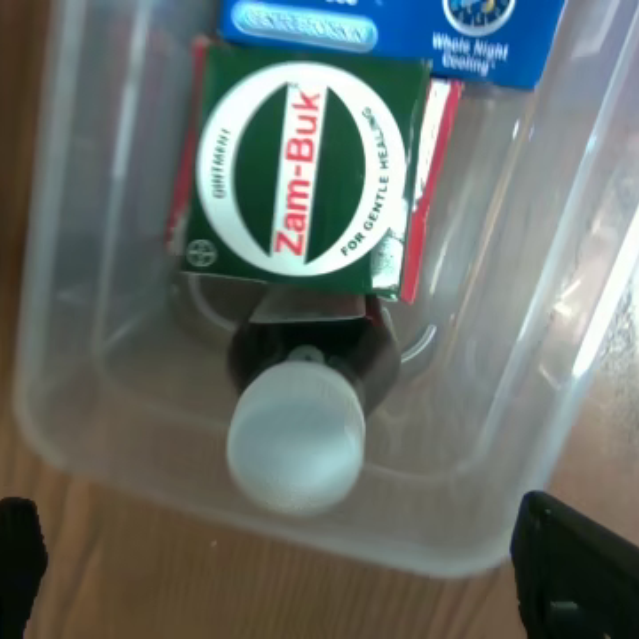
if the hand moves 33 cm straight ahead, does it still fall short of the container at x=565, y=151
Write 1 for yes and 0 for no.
0

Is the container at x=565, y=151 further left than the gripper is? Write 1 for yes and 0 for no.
0

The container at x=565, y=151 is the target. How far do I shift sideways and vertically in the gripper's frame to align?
right 10.9 cm; up 3.6 cm

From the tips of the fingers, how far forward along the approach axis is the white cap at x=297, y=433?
about 2.9 cm

